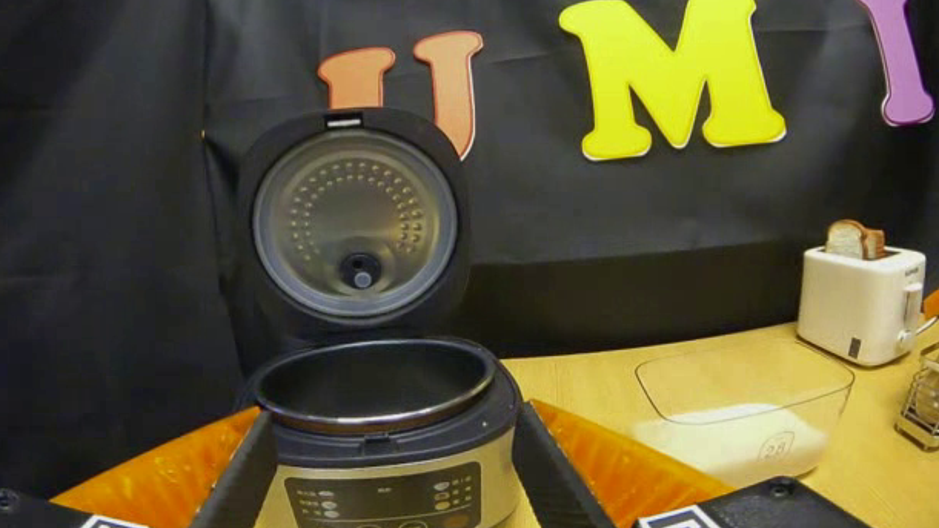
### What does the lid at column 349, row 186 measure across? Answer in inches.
7.4 inches

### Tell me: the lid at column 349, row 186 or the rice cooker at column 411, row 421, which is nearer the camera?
the rice cooker

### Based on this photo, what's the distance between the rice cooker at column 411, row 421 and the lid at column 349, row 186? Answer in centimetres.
23.5 centimetres

